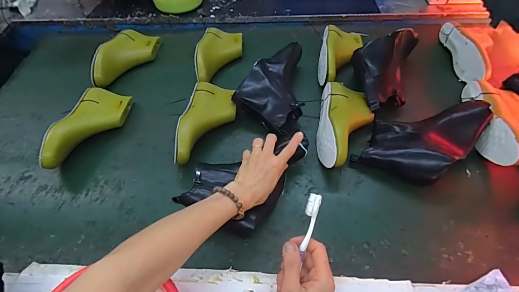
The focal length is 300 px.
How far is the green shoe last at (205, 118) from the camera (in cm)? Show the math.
Endpoints: (220, 87), (181, 165)
True size ≈ 18.7 cm
Apparent size = √((220 − 181)² + (165 − 87)²) = 87 px
Distance = focal length × true size ÷ apparent size = 300 × 18.7 ÷ 87 = 64.5 cm
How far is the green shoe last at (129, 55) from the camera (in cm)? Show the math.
Endpoints: (90, 77), (160, 38)
True size ≈ 21.7 cm
Apparent size = √((160 − 90)² + (77 − 38)²) = 80 px
Distance = focal length × true size ÷ apparent size = 300 × 21.7 ÷ 80 = 81.4 cm
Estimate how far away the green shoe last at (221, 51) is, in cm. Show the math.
Endpoints: (208, 27), (208, 81)
True size ≈ 14.3 cm
Apparent size = 81 − 27 = 54 px
Distance = focal length × true size ÷ apparent size = 300 × 14.3 ÷ 54 = 79.4 cm
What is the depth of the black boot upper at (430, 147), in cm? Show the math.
Endpoints: (350, 157), (485, 127)
True size ≈ 27.9 cm
Apparent size = √((485 − 350)² + (157 − 127)²) = 138 px
Distance = focal length × true size ÷ apparent size = 300 × 27.9 ÷ 138 = 60.7 cm
